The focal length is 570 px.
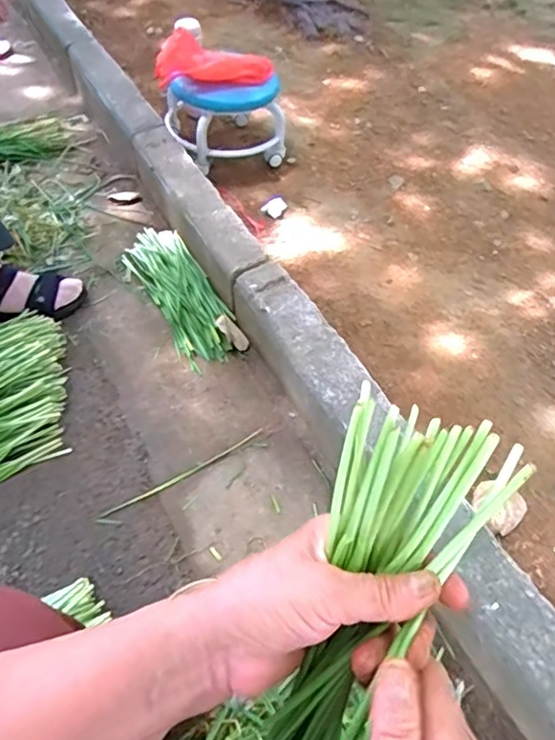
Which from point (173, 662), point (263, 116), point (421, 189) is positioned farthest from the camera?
point (263, 116)

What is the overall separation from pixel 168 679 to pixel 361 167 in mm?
1302

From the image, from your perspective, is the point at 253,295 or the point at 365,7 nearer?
the point at 253,295

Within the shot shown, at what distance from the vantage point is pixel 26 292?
108.0 cm

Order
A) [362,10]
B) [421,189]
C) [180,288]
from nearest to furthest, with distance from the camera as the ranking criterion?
[180,288]
[421,189]
[362,10]

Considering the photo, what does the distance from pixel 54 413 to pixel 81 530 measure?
0.208 m

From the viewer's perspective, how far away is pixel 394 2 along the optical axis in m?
1.920

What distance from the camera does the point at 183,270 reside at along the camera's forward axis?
110.9 cm

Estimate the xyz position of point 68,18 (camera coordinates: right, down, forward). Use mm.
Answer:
(-581, -974, 1548)

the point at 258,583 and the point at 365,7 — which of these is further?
the point at 365,7

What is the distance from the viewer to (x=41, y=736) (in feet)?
0.844

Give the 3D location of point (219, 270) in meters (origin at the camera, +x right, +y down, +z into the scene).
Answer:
(-0.106, -0.183, 1.029)

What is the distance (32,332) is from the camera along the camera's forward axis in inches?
38.25

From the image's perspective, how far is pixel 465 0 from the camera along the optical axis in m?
1.975

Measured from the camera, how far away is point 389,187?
132.5cm

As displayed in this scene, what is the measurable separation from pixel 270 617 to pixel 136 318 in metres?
0.898

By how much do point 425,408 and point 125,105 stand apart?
3.187 feet

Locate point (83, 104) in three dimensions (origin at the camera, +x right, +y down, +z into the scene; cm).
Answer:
(-52.1, -71.3, 150.7)

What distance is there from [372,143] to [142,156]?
1.929ft

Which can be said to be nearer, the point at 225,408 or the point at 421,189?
the point at 225,408

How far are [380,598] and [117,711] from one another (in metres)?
0.131

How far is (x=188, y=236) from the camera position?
1.074 metres

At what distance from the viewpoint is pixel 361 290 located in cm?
112.9
